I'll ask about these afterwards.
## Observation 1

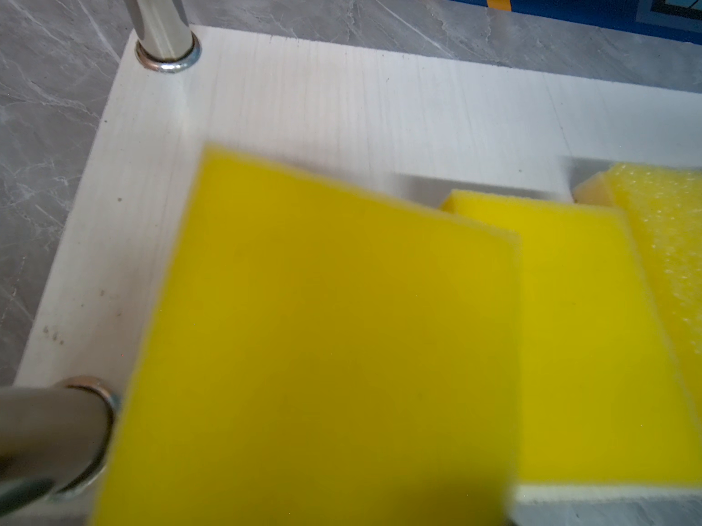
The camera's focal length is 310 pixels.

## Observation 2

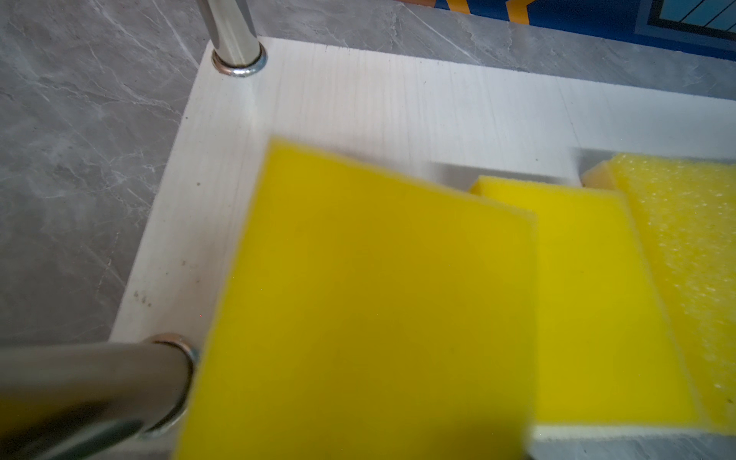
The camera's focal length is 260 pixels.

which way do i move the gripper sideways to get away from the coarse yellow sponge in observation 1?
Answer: Left.
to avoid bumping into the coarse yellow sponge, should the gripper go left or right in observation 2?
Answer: Left.
